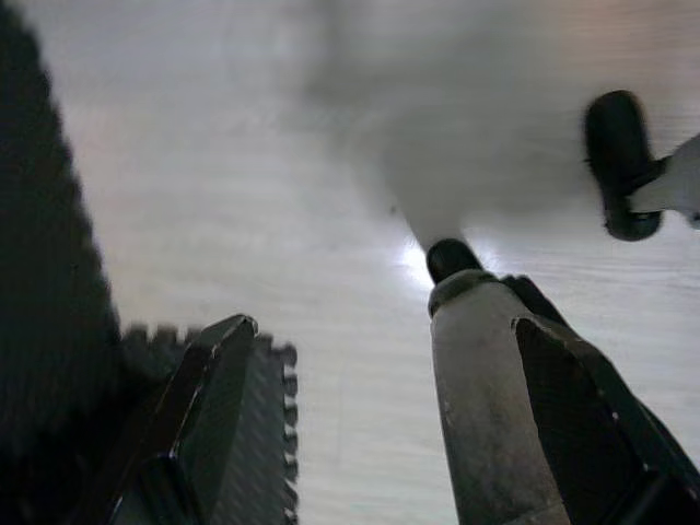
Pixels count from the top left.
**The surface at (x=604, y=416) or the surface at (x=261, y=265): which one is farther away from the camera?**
The surface at (x=261, y=265)

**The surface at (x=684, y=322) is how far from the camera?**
0.613 m

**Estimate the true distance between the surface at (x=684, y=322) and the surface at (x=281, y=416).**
0.627 m

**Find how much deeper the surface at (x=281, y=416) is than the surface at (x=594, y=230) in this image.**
0.162 m

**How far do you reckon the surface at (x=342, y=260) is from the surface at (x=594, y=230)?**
0.354 m

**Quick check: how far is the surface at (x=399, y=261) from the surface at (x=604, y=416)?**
0.594 m

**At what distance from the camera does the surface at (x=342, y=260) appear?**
0.680 m

